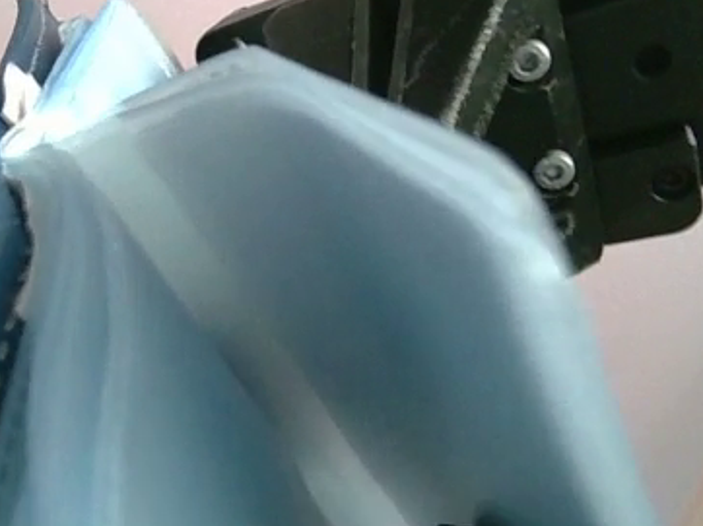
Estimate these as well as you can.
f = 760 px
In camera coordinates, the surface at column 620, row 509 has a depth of seven centimetres.
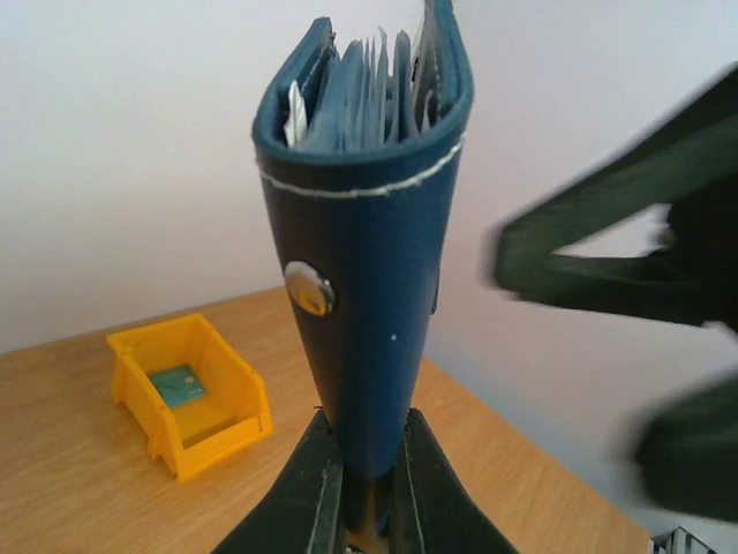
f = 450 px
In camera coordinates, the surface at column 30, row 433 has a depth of forty-six centimetres.
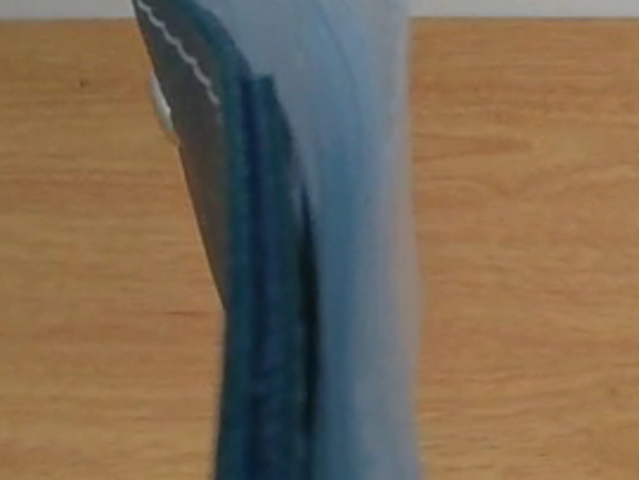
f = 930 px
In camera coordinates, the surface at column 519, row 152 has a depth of thirty-six centimetres.
